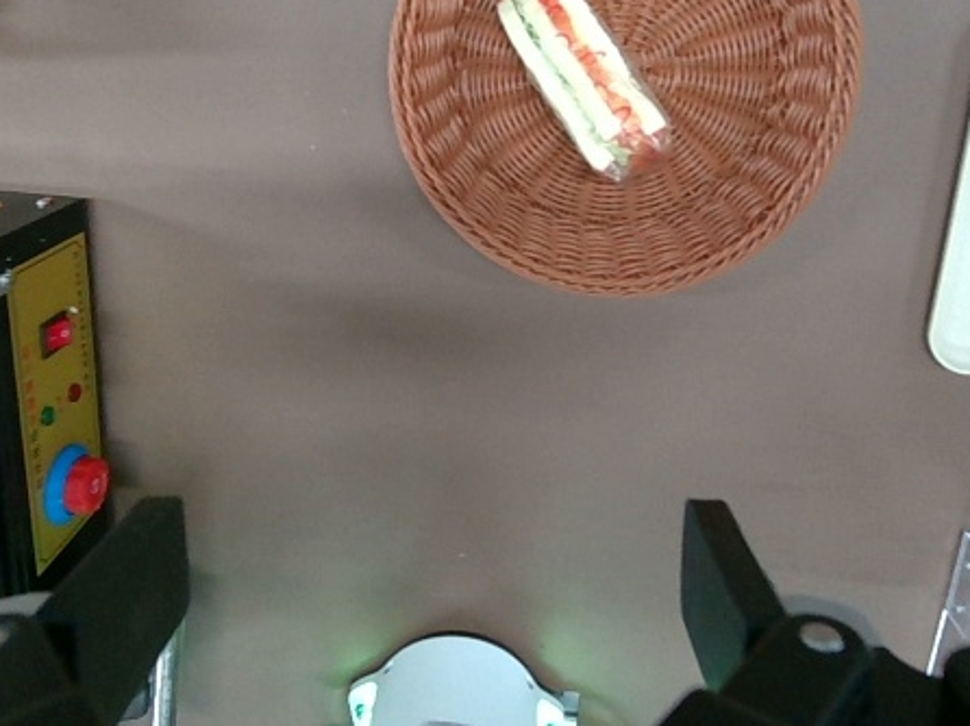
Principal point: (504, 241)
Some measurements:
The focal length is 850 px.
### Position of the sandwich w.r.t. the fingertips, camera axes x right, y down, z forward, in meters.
(0.057, -0.153, 0.325)

